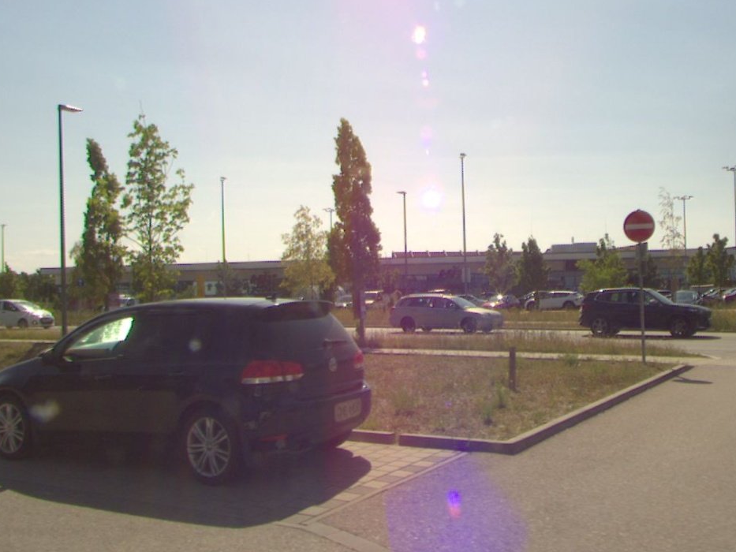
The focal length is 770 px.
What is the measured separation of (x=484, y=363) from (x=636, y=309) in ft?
39.0

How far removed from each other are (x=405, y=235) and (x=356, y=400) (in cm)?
3805

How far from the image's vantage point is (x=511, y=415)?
9.38 metres

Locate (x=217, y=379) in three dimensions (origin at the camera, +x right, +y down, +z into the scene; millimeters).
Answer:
(-1206, 810, 6363)

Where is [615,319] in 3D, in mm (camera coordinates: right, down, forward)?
(8520, 1440, 25958)

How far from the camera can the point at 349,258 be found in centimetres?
2359

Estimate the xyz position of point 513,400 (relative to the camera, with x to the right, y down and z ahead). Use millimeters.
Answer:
(2001, 1637, 10465)

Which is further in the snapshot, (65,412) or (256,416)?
(65,412)

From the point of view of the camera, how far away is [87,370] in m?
7.23

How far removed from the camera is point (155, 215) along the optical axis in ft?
55.3

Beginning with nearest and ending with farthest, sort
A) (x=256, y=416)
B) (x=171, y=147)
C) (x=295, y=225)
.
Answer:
1. (x=256, y=416)
2. (x=171, y=147)
3. (x=295, y=225)

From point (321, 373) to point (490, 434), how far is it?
2.49 meters

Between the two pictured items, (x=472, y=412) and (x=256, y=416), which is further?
(x=472, y=412)

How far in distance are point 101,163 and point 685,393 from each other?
24723 millimetres

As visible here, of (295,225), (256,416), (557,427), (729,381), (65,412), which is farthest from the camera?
(295,225)

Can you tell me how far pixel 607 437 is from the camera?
307 inches

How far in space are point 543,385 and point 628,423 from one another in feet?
10.5

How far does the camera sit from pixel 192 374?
6585 millimetres

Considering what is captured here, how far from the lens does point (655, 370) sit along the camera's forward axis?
1348 centimetres

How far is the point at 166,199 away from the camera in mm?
16016

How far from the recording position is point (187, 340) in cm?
658

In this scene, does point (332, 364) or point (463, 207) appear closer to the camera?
point (332, 364)

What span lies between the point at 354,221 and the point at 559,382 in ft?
39.4
